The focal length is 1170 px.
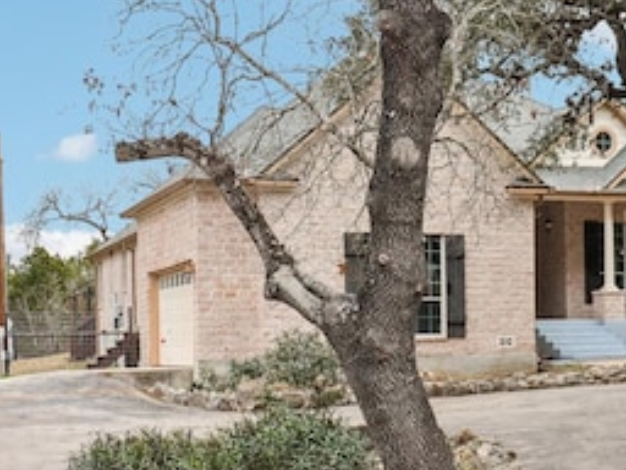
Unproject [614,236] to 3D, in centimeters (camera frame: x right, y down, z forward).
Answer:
(661, 4, 2515)

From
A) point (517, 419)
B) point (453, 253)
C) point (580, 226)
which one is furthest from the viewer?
point (580, 226)

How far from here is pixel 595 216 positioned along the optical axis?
24.8 metres

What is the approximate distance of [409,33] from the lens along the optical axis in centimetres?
813

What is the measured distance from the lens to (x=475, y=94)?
1426 centimetres

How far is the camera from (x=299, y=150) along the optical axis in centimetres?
2015

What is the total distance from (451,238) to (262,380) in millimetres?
4710

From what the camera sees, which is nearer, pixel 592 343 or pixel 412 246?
pixel 412 246

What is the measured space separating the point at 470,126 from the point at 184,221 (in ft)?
17.6

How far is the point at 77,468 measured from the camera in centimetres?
983

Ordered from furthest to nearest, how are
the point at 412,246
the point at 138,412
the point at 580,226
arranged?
the point at 580,226
the point at 138,412
the point at 412,246

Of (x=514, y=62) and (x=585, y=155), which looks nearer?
(x=514, y=62)

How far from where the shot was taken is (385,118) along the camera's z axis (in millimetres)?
8289

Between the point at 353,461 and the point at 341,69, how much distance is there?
4200mm

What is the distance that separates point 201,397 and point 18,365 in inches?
544

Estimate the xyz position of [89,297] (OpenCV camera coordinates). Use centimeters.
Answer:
(-771, 216, 4279)

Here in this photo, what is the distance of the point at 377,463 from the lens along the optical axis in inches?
415

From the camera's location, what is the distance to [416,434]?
8.32 meters

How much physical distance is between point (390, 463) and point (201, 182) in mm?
11771

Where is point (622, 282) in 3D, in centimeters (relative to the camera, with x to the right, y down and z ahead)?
(671, 105, 2495)

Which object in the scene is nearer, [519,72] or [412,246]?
[412,246]

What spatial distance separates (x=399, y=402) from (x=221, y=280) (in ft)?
39.1

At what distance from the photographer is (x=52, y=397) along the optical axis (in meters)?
19.6
